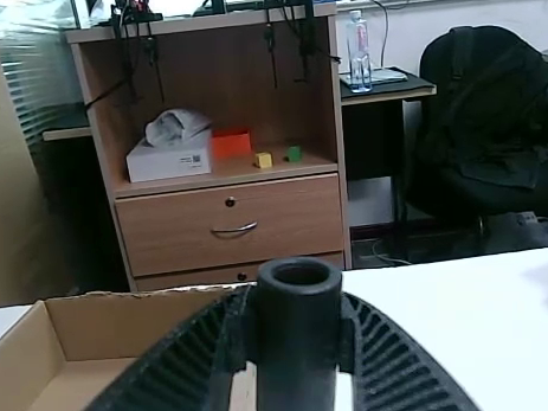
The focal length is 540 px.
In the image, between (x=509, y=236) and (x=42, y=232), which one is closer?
(x=42, y=232)

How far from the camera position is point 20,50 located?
1.145 m

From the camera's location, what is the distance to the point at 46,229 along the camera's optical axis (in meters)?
1.160

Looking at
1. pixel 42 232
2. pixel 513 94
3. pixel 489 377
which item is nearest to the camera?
pixel 489 377

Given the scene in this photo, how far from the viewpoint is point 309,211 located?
0.997 meters

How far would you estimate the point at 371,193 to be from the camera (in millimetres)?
1572

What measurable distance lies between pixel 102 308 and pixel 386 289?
197 millimetres

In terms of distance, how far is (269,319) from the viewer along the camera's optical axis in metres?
0.123

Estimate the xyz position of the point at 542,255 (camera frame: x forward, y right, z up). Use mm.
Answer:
(406, 208, -38)

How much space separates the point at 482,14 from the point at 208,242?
1061 mm

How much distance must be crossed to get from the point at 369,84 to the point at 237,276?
0.591 meters

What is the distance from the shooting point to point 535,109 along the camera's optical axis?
1.351 meters

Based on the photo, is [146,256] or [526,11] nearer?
[146,256]

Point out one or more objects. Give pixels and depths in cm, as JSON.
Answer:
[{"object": "sleeve", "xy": [298, 368], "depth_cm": 12.4}]

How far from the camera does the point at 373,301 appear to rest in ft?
1.240

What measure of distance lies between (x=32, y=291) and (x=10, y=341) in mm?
830

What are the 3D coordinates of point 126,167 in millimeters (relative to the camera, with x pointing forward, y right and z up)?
(1049, -283, 72)

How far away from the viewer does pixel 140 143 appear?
108.6 cm
